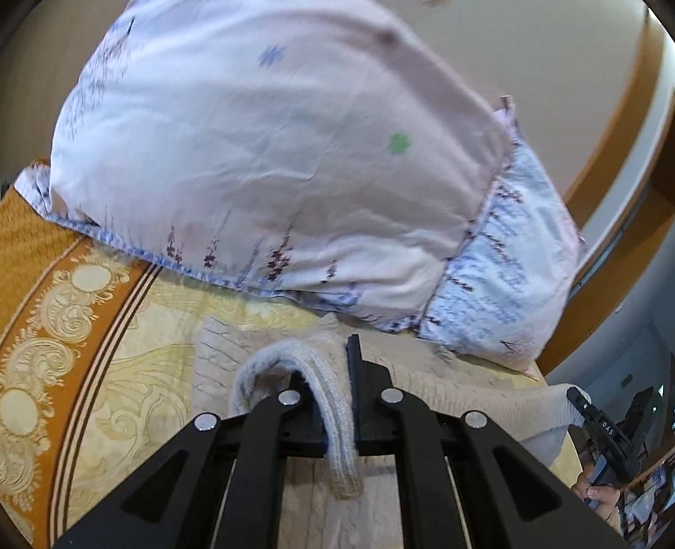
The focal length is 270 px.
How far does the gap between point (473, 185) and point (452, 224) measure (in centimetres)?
5.8

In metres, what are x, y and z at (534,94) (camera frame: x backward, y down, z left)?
(-0.302, -0.318, -0.345)

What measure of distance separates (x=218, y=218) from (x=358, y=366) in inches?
6.63

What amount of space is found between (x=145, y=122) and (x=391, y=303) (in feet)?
1.02

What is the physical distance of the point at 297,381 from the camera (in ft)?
0.29

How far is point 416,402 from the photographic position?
76 mm

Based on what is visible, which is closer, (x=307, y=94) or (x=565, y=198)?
(x=307, y=94)

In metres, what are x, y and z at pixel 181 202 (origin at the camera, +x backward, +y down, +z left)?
(-0.185, -0.057, 0.124)

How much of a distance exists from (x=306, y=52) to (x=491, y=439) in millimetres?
244

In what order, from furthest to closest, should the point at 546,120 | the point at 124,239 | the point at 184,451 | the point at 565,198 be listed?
the point at 565,198
the point at 546,120
the point at 124,239
the point at 184,451

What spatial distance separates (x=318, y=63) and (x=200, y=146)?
4.27 inches

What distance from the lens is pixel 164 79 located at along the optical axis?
0.449ft

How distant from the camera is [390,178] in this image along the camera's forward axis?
9.33 inches

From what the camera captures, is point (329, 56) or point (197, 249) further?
point (197, 249)

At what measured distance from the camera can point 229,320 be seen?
241 mm

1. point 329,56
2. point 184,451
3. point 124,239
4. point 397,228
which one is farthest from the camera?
point 397,228

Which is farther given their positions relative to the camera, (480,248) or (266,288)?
(480,248)

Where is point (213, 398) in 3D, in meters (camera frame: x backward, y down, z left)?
(-0.168, 0.090, 0.090)

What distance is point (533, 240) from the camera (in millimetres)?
366

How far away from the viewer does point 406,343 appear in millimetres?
350

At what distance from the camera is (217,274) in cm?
24.7

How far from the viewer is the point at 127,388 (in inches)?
5.49

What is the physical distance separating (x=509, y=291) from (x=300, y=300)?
0.32m
